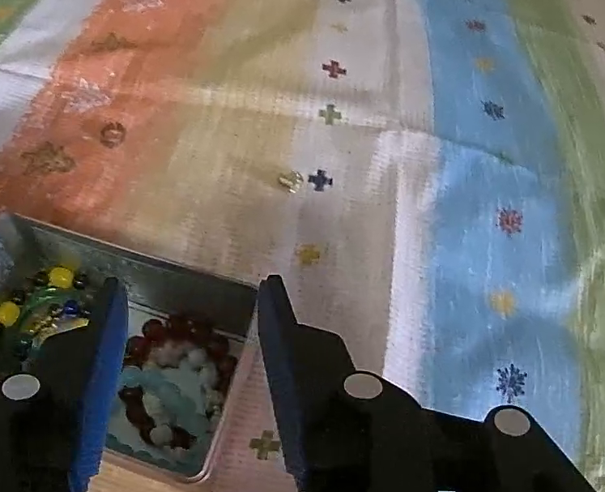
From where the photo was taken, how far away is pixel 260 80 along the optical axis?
367 millimetres

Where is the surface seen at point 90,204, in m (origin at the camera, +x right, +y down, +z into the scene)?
(-0.138, -0.025, 0.303)

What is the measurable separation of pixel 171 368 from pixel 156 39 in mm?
282

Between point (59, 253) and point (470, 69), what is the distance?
368 mm

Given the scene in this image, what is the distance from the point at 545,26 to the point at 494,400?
429 mm

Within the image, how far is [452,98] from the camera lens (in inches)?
15.36

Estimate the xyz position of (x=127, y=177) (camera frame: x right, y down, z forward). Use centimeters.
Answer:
(-11.7, -4.5, 31.7)

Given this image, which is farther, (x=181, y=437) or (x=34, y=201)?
(x=34, y=201)

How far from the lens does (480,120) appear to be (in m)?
0.384

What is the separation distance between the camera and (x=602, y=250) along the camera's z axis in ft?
1.092

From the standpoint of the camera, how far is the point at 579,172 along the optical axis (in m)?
0.369

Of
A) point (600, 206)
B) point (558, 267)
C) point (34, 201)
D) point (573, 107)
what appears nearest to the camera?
point (34, 201)

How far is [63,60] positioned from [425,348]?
354 millimetres

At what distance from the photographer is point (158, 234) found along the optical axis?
30.0 centimetres

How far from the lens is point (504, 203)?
34.0 centimetres

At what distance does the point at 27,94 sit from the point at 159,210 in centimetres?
16.1

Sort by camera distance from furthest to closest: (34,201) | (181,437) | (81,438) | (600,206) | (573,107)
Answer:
(573,107)
(600,206)
(34,201)
(181,437)
(81,438)

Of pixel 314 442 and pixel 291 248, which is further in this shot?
pixel 291 248

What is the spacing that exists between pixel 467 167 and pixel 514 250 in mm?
70

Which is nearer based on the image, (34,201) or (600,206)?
(34,201)

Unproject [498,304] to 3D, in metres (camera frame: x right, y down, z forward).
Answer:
(0.127, 0.040, 0.303)

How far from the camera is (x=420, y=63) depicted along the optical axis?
406mm

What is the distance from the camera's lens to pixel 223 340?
26.7 cm
